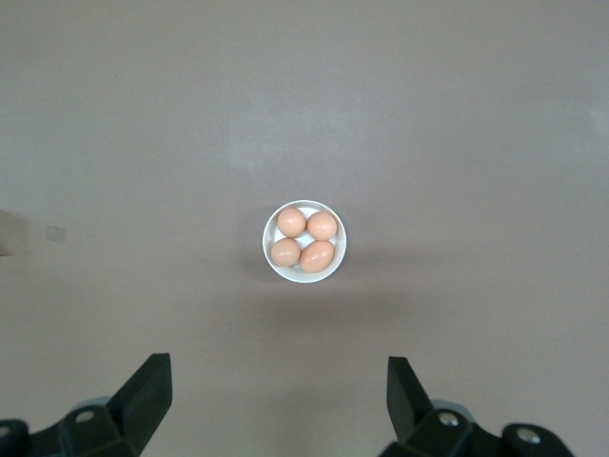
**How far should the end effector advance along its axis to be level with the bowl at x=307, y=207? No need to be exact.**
0.39m

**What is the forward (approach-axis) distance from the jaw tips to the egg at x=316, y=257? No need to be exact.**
0.35m

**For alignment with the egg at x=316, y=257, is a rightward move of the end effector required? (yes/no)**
yes

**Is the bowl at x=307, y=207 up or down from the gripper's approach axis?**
up

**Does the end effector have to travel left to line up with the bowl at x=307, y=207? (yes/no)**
no

